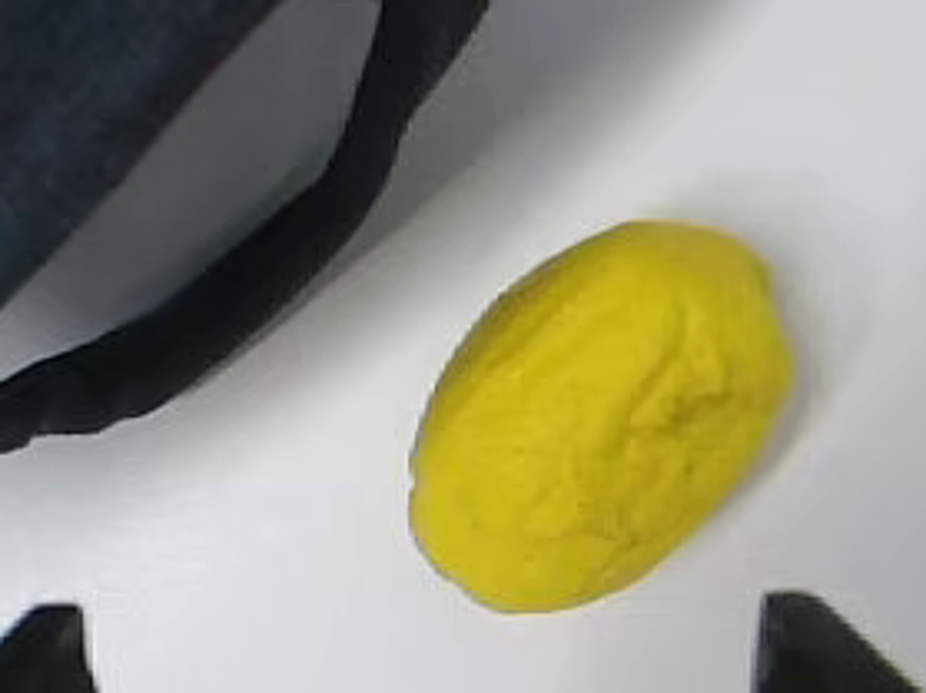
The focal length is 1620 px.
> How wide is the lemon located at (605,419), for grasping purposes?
5 centimeters
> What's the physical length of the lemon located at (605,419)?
7 centimeters
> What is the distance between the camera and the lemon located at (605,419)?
23 centimeters
